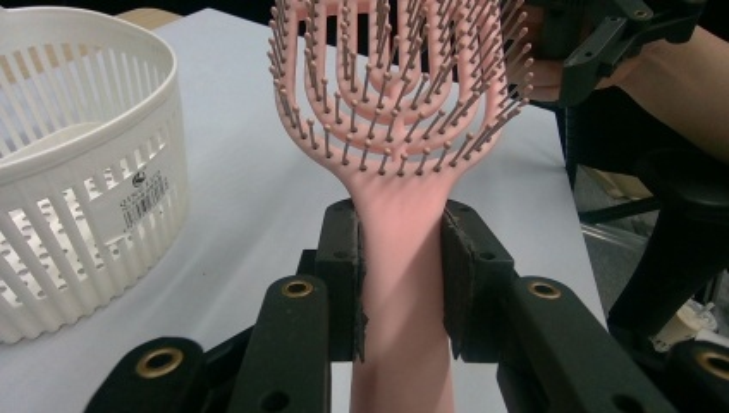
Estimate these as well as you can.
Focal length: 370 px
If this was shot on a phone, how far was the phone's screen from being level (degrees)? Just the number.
48
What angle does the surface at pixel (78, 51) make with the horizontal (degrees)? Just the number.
87
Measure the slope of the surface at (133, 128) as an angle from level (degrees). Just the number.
87
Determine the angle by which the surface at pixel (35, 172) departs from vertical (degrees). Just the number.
2
